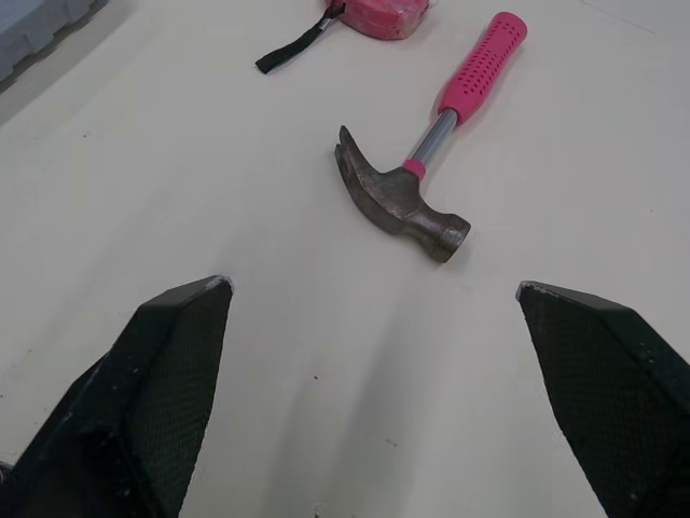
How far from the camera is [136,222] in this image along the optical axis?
0.550 feet

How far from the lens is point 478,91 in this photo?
224 mm

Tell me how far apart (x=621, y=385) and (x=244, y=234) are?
0.142 metres

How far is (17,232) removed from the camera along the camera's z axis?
0.515ft

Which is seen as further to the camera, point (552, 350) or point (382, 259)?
point (382, 259)

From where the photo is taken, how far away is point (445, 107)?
0.217 meters

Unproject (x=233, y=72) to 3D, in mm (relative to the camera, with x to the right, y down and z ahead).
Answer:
(-56, -95, 210)

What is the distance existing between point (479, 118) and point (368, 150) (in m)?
0.069

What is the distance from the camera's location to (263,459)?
0.141 m

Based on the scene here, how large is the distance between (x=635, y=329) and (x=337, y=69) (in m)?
0.200

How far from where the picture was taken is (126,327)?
68 mm

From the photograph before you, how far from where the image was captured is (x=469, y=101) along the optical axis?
0.720 ft

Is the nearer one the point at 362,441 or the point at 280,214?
the point at 362,441

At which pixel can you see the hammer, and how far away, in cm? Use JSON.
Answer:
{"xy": [415, 182], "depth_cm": 18.8}

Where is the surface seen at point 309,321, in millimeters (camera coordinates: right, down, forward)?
(-14, 23, 165)

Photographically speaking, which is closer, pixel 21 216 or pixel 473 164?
pixel 21 216

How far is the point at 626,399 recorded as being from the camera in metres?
0.066

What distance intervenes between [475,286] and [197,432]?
134 mm
